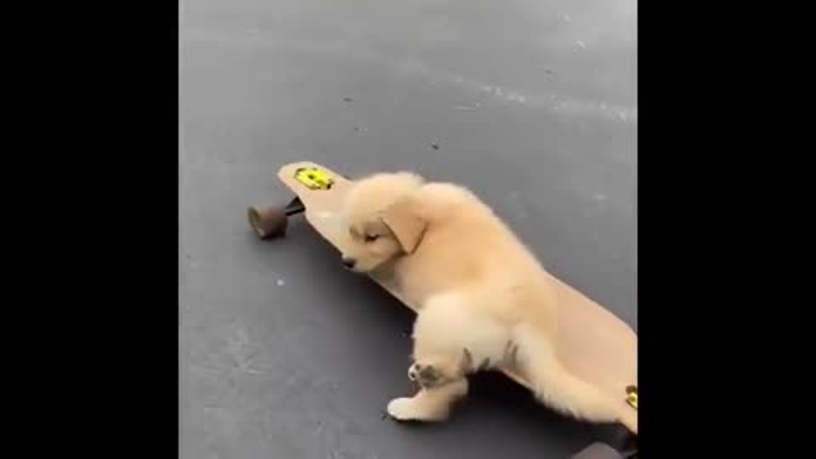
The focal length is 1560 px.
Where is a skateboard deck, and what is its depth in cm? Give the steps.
Pixel: (580, 325)
Opposite edges: (277, 175), (634, 376)
Apparent span = sqrt((634 - 277)**2 + (376 - 175)**2) = 410 px
Actual span ~ 70.0 cm
Depth = focal length * actual span / apparent span = 1560 * 70.0 / 410 = 266.3 cm
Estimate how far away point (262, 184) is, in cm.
313.7
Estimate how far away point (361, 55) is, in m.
3.66
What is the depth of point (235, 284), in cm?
285.9
